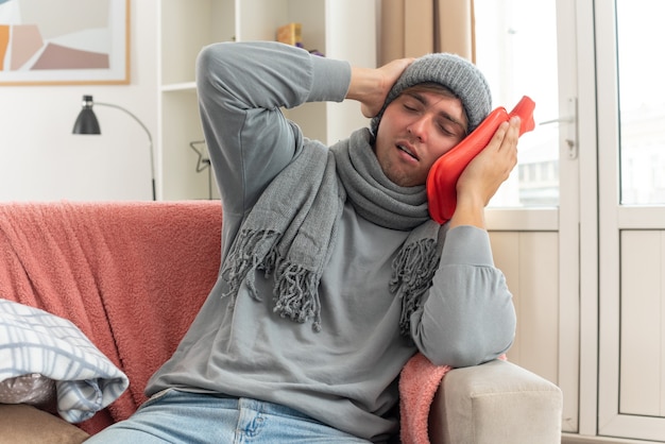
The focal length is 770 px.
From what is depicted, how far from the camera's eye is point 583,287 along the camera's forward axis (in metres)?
2.29

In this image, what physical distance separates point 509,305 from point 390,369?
25 centimetres

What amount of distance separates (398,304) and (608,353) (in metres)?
1.10

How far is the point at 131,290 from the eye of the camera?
1.61m

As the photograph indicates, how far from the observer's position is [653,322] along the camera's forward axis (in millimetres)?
2213

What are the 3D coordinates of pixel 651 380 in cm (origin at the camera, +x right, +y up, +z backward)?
(92, -46, -222)

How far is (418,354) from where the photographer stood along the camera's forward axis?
1.45m

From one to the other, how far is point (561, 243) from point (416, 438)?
1189mm

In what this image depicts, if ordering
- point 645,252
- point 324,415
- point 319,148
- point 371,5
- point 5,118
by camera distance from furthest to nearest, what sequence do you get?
1. point 5,118
2. point 371,5
3. point 645,252
4. point 319,148
5. point 324,415

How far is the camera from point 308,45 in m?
2.81

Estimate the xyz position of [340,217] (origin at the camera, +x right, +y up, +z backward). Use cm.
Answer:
(2, 1, -153)

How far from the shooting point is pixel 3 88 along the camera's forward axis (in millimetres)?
3354

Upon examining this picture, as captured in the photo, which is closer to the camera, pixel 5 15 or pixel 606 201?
pixel 606 201

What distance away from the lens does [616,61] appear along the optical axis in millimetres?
2268

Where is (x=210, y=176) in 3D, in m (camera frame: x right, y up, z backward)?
(-0.50, 0.18, -3.14)

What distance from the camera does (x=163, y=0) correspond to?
293 cm

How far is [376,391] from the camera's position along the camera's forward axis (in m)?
1.37

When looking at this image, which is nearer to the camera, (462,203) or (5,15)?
(462,203)

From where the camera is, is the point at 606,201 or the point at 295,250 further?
the point at 606,201

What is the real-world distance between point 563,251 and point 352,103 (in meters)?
0.87

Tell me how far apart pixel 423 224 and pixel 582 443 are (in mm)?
1159

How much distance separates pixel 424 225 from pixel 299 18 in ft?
5.13

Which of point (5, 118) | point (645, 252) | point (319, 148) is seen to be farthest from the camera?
point (5, 118)
